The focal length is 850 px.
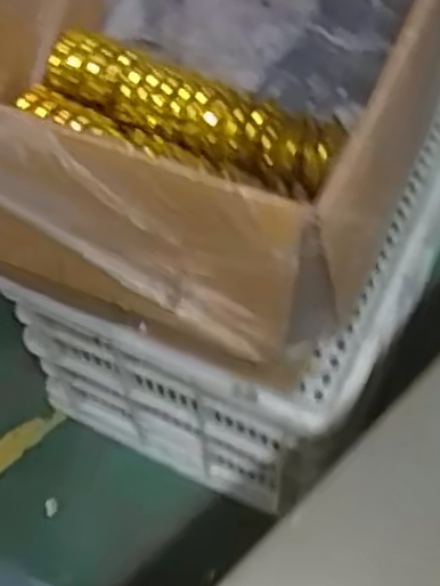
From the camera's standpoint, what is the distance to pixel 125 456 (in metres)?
1.356

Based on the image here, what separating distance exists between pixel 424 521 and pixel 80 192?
362mm

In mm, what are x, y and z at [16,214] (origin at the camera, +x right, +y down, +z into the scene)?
(-179, -70, 763)

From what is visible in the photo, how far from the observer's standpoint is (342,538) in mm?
614

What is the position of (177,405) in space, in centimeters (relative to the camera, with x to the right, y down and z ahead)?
(-5.4, 14.2, 114.3)

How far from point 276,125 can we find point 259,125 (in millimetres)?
27

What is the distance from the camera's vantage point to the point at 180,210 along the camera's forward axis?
0.674 meters

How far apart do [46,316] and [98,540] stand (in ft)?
1.290

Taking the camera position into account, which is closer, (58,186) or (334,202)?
(334,202)

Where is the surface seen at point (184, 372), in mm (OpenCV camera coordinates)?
(-41, 89, 1015)

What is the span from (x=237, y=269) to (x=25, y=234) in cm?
20.9

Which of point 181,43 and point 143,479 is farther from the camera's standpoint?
point 143,479

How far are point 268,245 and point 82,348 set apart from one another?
1.708ft

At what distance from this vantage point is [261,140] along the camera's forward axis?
2.960 feet

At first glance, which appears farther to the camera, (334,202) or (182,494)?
(182,494)

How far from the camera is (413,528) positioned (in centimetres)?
61.6

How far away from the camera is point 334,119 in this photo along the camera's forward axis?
0.946 m

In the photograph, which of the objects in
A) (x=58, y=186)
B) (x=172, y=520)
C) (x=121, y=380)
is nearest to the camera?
(x=58, y=186)

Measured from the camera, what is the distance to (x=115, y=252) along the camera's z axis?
2.440ft

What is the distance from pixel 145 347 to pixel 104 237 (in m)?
0.298

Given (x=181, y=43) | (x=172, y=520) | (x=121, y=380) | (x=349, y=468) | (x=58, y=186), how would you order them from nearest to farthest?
(x=349, y=468)
(x=58, y=186)
(x=181, y=43)
(x=121, y=380)
(x=172, y=520)

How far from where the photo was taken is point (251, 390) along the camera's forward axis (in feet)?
3.193

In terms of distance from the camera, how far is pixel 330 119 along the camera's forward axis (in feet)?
3.126
